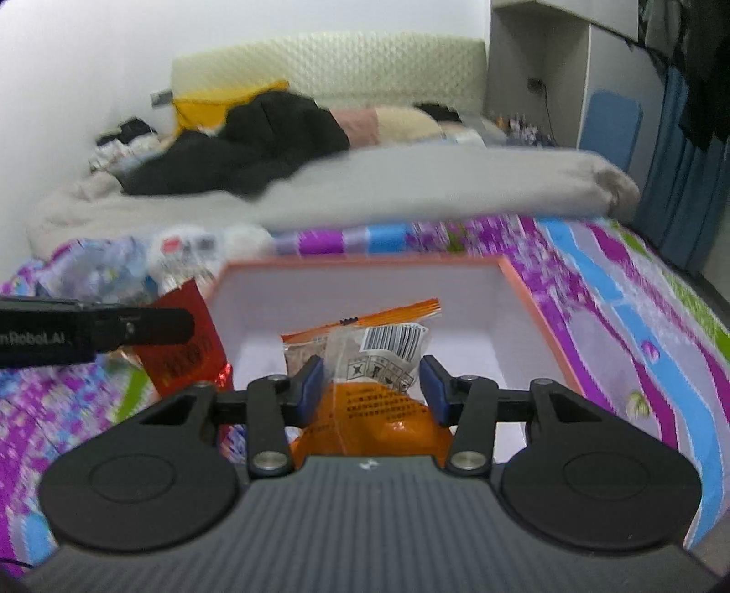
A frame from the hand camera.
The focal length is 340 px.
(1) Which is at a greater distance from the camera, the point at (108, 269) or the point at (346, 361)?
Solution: The point at (108, 269)
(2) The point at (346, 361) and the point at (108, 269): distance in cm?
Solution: Roughly 54.4 centimetres
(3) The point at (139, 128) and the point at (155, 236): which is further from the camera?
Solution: The point at (139, 128)
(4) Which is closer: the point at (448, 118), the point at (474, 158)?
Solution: The point at (474, 158)
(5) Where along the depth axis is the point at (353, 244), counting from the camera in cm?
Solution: Roughly 54.6 centimetres
